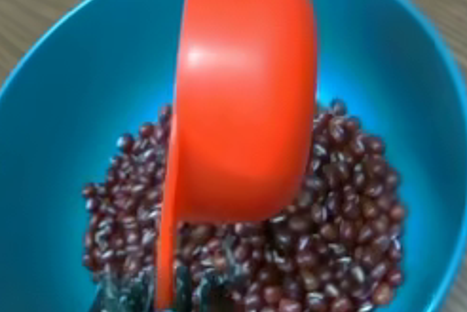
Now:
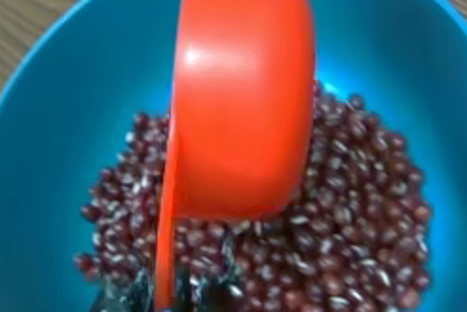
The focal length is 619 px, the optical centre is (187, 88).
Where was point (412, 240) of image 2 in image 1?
[387, 239]
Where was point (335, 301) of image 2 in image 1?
[311, 296]
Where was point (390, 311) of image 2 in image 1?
[365, 306]
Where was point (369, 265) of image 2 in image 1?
[345, 262]
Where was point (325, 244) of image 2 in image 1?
[303, 242]
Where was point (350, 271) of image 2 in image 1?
[326, 267]
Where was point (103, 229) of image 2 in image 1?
[95, 229]
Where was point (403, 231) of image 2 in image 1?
[379, 230]
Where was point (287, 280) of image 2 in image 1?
[265, 276]
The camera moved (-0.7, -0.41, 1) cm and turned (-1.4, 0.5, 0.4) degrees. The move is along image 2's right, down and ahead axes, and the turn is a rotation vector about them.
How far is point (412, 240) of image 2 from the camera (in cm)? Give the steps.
In image 1: (387, 239)
Lens distortion: small
Without the rotation = (387, 239) rotated by (1.4, -0.5, -0.4) degrees = (381, 221)
Disparity in x = 381 - 412 = -31 px
Pixels from centre = 381 - 187 = 194 px
Depth = (focal length × move right - pixels from centre × move ahead) / disparity = (619 × (-0.7) - 194 × 1) / (-31) = (-433.3 - 194) / (-31) = -627.3 / (-31) = 20.2 cm
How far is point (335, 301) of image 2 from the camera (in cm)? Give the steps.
In image 1: (311, 296)
Lens distortion: small
Without the rotation = (311, 296) rotated by (1.4, -0.5, -0.4) degrees = (306, 278)
Disparity in x = 306 - 335 = -29 px
Pixels from centre = 306 - 187 = 119 px
Depth = (focal length × move right - pixels from centre × move ahead) / disparity = (619 × (-0.7) - 119 × 1) / (-29) = (-433.3 - 119) / (-29) = -552.3 / (-29) = 19.0 cm
